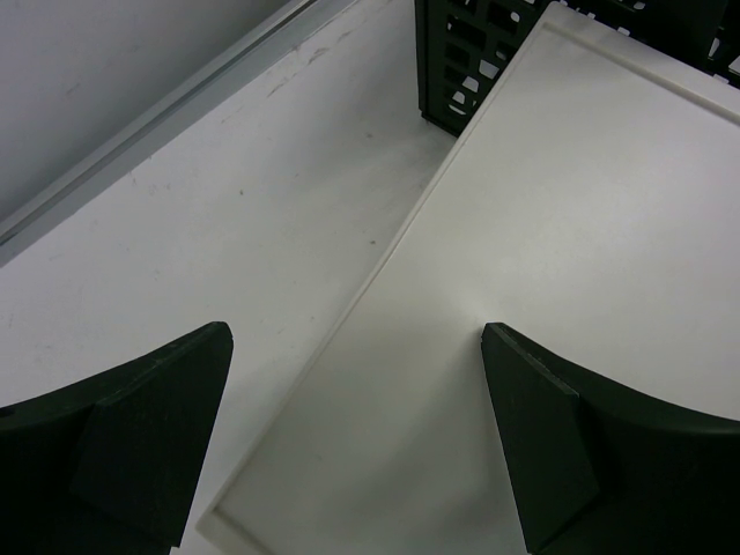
Could you estimate how far the surface at x=380, y=157 is from the camera? Roughly is fine.
13 inches.
Could you estimate how far the surface at x=637, y=185 is from the camera? Roughly is fine.
6 inches.
Could you estimate how far the surface at x=661, y=337 is from the camera? Roughly is fine.
6 inches.
Could you estimate how far the surface at x=630, y=207 is from the camera? Roughly is fine.
6 inches.
Could you estimate how far the surface at x=720, y=472 is from the camera? Roughly is fine.
2 inches.
Could you estimate how far the surface at x=489, y=331 is from the camera? Roughly is fine.
6 inches.
